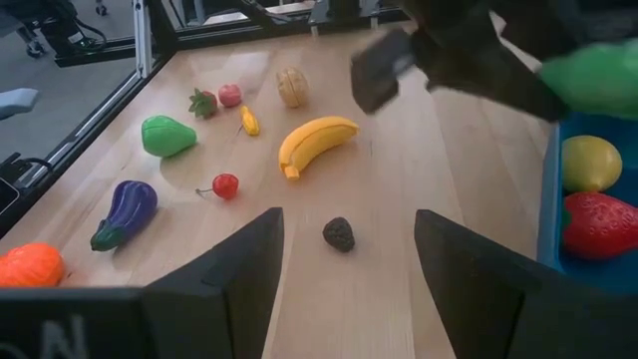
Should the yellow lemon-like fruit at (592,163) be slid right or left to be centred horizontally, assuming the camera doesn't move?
left
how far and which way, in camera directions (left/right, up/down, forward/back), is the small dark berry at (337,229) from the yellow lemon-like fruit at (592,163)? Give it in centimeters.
left 18.5, down 5.2, forward 2.4
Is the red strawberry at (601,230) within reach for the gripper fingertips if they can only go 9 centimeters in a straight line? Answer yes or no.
no
